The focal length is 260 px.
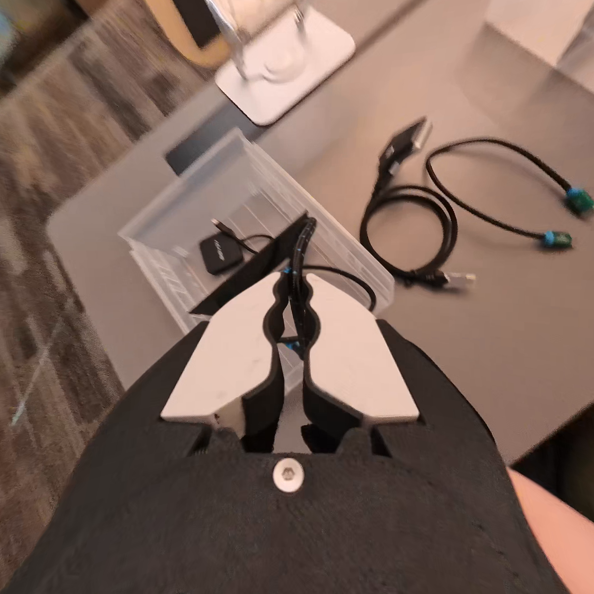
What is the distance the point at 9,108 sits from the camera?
6.011ft

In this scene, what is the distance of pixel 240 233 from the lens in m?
0.424

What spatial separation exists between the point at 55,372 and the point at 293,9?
5.723ft

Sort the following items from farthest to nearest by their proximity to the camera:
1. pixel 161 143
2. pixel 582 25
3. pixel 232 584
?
pixel 161 143 > pixel 582 25 > pixel 232 584

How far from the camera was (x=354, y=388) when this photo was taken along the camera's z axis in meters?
0.071

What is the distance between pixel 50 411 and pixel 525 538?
183.8 cm

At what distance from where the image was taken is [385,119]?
1.355ft

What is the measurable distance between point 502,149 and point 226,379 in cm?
49.0

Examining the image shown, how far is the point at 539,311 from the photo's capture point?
1.053 feet

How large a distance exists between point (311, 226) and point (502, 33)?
0.544 m

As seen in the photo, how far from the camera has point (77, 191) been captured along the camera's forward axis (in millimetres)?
1535

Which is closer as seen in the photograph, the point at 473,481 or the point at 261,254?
the point at 473,481

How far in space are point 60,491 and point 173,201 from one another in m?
1.589

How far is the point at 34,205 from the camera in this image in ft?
5.208

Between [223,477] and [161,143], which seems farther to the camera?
[161,143]

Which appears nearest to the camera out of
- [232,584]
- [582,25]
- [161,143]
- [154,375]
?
[232,584]

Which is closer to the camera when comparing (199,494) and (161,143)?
(199,494)

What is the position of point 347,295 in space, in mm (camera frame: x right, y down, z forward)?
(21, -1, 108)

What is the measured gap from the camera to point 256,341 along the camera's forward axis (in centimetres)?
8.6

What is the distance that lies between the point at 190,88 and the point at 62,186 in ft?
3.205

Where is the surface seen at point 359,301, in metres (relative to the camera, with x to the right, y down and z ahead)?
(0.089, 0.005, 0.365)

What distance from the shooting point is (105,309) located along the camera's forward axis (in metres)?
0.446

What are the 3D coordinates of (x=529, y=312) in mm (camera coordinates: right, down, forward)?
(290, 20, 323)
